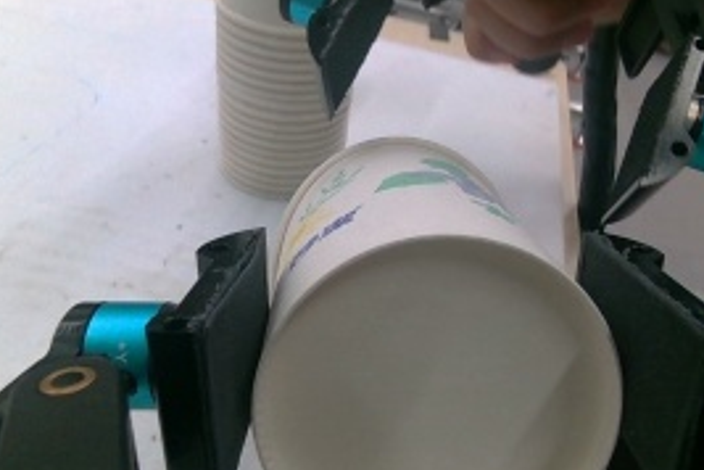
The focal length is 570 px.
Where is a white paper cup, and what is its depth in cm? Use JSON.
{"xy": [436, 418], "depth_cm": 8.1}
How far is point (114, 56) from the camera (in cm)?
41.5
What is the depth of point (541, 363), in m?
0.078
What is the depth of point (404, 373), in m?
0.079
